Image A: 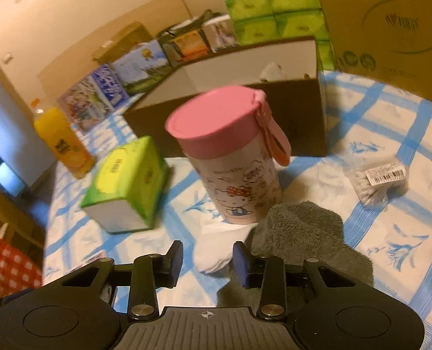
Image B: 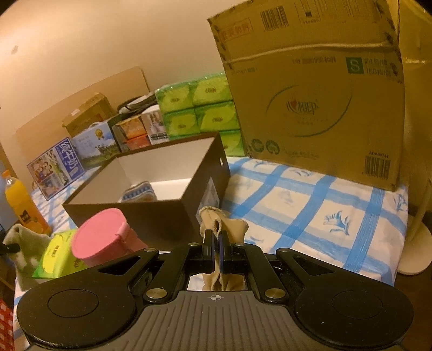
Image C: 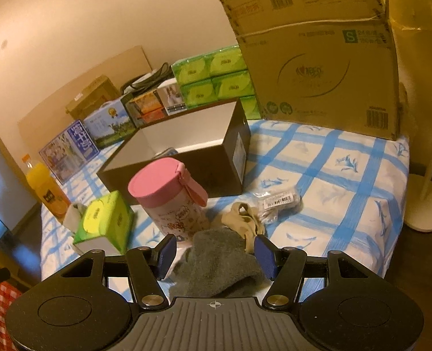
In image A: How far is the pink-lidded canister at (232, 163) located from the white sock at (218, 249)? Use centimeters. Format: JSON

{"estimate_cm": 9.2}

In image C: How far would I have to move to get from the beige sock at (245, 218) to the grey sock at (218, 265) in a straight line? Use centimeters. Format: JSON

{"estimate_cm": 10.7}

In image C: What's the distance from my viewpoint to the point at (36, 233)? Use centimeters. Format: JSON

{"estimate_cm": 178.0}

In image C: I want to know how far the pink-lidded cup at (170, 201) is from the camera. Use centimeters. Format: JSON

{"estimate_cm": 30.5}

